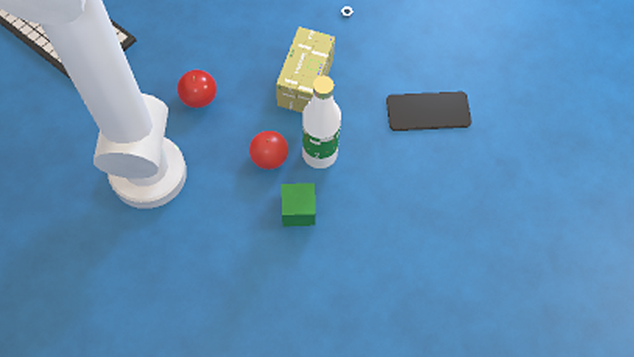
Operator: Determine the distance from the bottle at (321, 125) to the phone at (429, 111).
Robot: Looks like 0.26 meters.
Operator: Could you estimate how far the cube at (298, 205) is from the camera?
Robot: Roughly 1.21 meters from the viewpoint.
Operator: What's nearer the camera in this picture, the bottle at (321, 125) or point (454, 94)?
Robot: Looks like the bottle at (321, 125).
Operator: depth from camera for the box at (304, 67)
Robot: 1.28 meters from the camera.
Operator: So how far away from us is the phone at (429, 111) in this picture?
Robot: Around 1.33 meters.
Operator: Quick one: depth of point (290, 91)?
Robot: I'd estimate 1.28 meters.
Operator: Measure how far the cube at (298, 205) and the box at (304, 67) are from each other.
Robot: That's roughly 0.24 meters.
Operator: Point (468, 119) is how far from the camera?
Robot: Around 1.33 meters.
